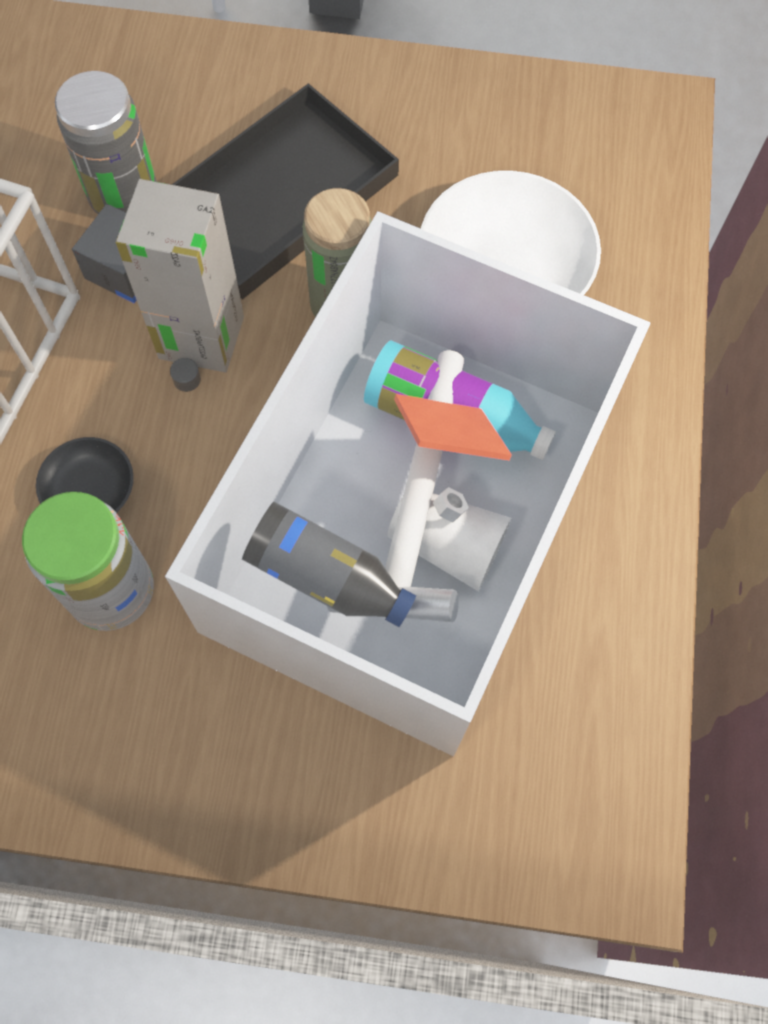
Along the camera's viewing axis, the cup near <461, 542> is 96.1 cm out.
A straight line from point <496, 49> to the nut near <450, 505> would be 170.6 cm long.
Along the camera's viewing axis, the nut near <450, 505> is 94.9 cm out.
In camera coordinates, the jar near <88, 560> has a depth of 86.5 cm.
The straight-line distance between the tile near <451, 427> and the cup near <461, 542> is 10.2 cm.
How much farther point <27, 107> is than point <414, 880> from the camera: 29.2 cm.
The distance from the camera to the tile near <451, 427> comes out to 95.1 cm.
Point <101, 242> appears at a camera distance of 108.8 cm.
